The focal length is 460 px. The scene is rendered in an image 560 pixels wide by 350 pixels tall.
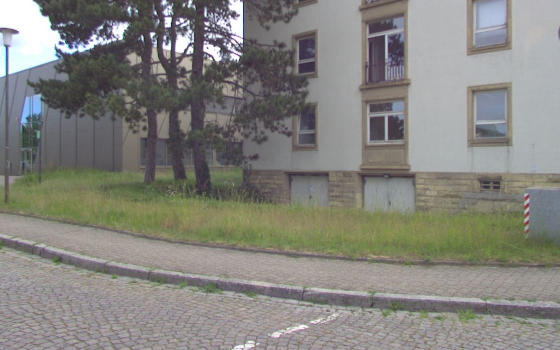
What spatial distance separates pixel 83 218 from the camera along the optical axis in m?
10.6

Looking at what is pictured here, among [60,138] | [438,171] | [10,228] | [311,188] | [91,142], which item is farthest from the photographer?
[60,138]

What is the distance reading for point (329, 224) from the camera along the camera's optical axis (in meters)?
9.03

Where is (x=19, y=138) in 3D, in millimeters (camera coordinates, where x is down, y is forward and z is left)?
(-3397, 43270, 25243)

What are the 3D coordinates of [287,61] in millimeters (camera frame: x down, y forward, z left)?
(-4214, 17362, -300)

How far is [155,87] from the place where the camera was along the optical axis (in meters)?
15.4

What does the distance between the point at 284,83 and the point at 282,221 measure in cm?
1146

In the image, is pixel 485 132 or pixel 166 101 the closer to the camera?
pixel 166 101

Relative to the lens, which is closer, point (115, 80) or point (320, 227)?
point (320, 227)

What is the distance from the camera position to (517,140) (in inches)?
663

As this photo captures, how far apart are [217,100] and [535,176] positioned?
11.5 m

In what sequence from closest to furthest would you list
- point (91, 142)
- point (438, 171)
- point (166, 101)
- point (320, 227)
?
point (320, 227) < point (166, 101) < point (438, 171) < point (91, 142)

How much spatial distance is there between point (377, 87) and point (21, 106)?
36833mm

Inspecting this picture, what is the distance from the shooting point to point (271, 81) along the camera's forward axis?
678 inches

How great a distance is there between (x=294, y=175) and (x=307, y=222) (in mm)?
14326

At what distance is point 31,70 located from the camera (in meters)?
41.1

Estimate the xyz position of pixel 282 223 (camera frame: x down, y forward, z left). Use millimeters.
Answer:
(865, 8566, -38)

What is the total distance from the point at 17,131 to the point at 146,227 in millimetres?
41210

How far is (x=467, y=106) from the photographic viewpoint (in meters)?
17.8

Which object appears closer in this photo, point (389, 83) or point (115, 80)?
point (115, 80)

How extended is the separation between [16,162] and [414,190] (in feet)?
130

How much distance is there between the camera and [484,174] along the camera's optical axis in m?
17.5

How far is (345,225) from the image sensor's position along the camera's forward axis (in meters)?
7.98
